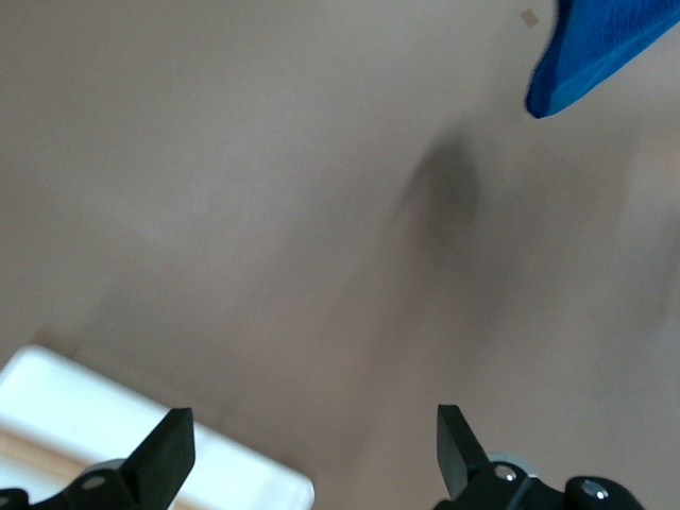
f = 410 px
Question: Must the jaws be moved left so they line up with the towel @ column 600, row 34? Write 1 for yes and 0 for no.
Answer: 0

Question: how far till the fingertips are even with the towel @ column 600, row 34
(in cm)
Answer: 11.0

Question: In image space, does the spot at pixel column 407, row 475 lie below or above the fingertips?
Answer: below

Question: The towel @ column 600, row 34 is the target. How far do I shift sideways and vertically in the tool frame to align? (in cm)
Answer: right 17.2, then up 19.5

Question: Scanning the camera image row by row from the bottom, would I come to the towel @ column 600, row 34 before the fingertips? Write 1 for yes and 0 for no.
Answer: 0

